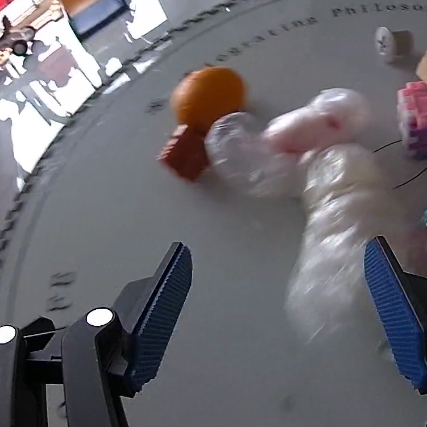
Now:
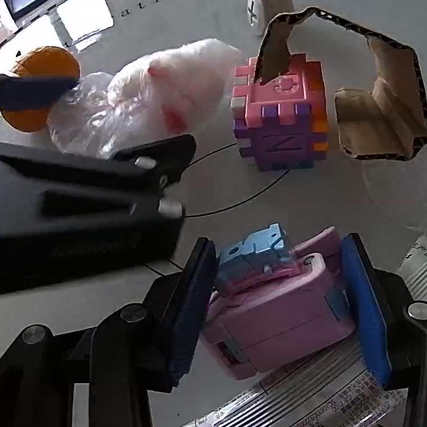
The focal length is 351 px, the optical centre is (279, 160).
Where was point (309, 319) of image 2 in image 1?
out of view
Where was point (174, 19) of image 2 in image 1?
[312, 45]
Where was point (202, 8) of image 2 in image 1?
[333, 36]
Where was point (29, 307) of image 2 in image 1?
[245, 271]
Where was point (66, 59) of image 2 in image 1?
[240, 77]
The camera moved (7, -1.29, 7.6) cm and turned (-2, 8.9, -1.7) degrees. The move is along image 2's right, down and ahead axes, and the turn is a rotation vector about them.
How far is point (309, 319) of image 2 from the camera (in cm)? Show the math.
Match in image 1: out of view, so can't triangulate
Depth ~ 9.5 cm
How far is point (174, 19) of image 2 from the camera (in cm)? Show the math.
Match in image 1: (312, 45)
Lens distortion: too large to triangulate
Depth ~ 26.4 cm
